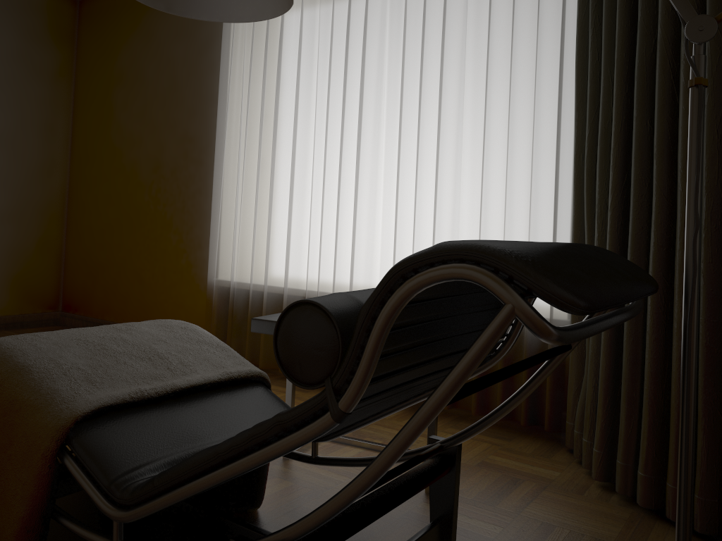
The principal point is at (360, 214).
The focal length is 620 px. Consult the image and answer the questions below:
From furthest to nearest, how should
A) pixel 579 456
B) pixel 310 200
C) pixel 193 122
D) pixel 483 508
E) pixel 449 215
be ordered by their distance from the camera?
pixel 193 122 > pixel 310 200 > pixel 449 215 > pixel 579 456 > pixel 483 508

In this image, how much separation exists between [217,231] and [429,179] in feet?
4.64

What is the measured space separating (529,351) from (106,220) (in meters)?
3.17

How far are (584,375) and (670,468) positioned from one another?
49cm

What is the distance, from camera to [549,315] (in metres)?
2.55

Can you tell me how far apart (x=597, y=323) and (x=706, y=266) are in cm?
106

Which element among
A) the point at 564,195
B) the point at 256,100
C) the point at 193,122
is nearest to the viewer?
the point at 564,195

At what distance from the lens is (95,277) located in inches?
176

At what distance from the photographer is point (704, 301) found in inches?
67.5

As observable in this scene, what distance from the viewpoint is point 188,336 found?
174 cm

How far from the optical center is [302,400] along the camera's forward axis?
2910mm

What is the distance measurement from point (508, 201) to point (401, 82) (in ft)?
2.61

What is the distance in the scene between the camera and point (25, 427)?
4.12 feet

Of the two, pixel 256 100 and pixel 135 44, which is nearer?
pixel 256 100

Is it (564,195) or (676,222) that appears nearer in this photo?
(676,222)

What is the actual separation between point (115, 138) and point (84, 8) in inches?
44.1

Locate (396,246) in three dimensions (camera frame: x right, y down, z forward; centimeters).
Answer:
(17, 15, 292)

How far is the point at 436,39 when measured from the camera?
2894mm

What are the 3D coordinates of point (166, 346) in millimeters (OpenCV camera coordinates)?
(-512, 348, 1636)

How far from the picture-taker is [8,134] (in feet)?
14.3

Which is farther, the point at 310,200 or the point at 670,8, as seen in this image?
the point at 310,200

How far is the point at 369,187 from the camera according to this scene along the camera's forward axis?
3034mm

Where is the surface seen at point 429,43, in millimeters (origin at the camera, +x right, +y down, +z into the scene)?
(320, -797, 2898)
